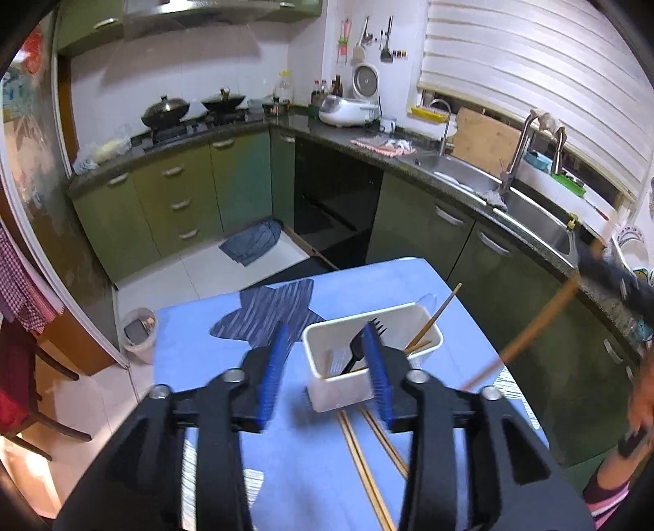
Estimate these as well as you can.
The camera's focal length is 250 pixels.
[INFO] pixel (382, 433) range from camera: 298 mm
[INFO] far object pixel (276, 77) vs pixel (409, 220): pixel (276, 77)
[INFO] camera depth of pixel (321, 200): 1320 mm
